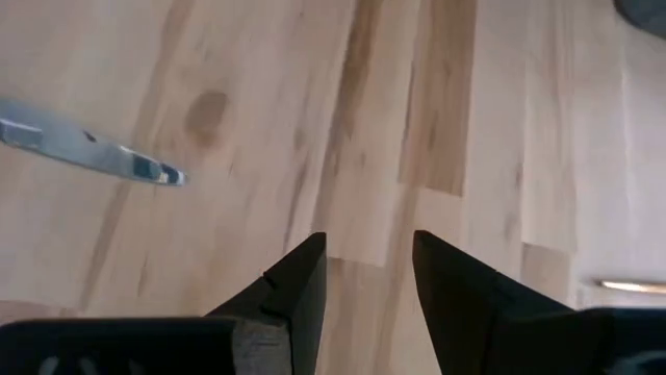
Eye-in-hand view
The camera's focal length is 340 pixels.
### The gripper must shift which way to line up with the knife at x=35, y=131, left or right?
Left

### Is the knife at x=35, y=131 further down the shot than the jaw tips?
No

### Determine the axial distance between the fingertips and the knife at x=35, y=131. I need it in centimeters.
5.7 centimetres

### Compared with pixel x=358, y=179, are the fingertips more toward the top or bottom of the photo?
Bottom

